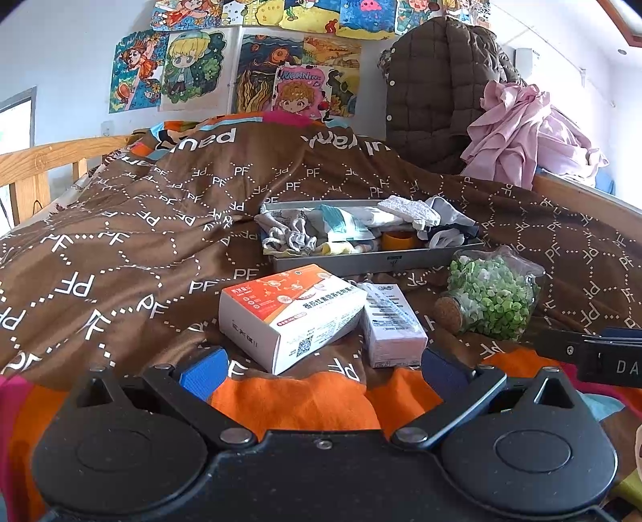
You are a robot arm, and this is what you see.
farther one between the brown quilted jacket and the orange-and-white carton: the brown quilted jacket
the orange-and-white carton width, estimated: 3.4 inches
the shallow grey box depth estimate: 16.0 inches
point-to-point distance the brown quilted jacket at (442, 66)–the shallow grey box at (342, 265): 33.7 inches
